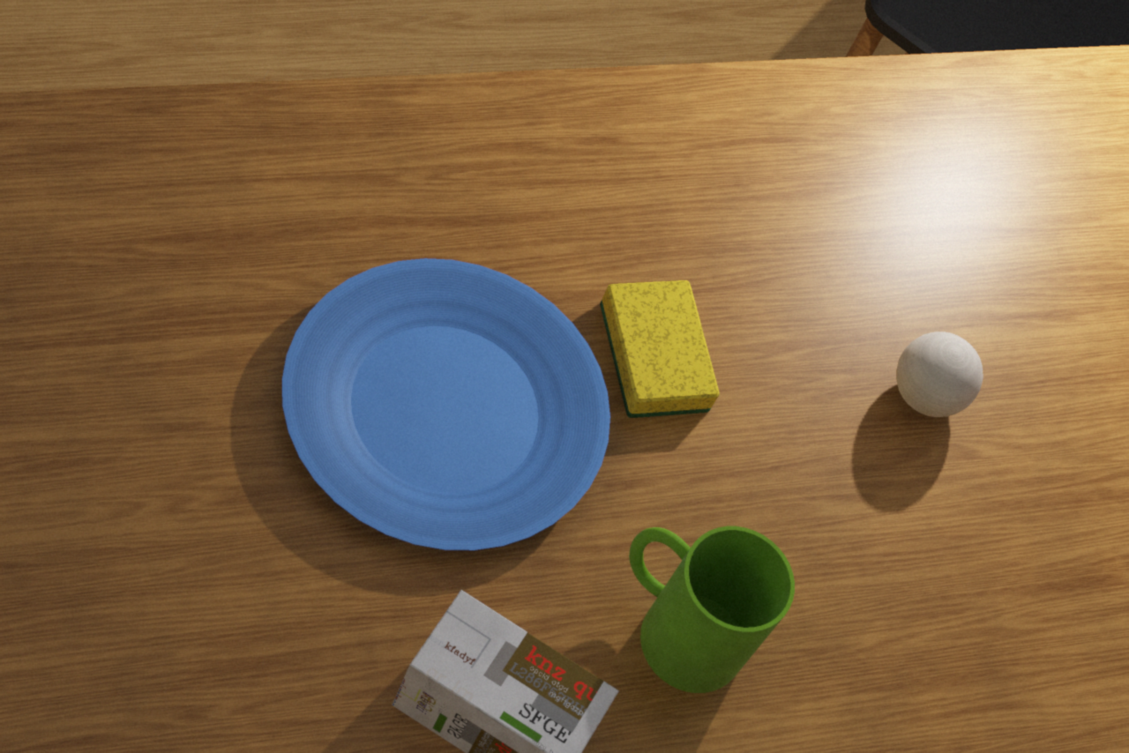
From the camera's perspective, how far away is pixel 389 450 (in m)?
1.46

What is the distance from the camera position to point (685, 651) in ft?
4.51

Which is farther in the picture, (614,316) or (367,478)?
(614,316)

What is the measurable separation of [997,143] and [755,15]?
1.27m

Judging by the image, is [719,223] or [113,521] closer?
[113,521]

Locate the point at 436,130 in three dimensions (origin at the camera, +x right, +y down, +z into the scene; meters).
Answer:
(-0.103, -0.198, 1.616)

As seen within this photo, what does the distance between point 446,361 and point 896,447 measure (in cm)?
35.9

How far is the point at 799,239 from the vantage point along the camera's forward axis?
5.403ft

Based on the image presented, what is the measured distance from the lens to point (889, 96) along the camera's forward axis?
1748 mm

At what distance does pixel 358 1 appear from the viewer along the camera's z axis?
2.81 metres

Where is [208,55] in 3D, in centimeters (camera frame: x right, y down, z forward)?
(-48.0, -43.3, 270.7)

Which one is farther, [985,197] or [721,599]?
[985,197]

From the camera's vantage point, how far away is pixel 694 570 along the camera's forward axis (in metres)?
1.42

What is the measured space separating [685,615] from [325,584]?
0.832ft

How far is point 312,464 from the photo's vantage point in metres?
1.42

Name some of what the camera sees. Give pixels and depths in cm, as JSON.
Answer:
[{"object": "ball", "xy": [939, 374], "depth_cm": 153.6}, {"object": "plate", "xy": [445, 404], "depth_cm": 148.7}]

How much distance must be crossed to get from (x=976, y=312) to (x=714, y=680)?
0.43m

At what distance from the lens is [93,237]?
1.49 metres
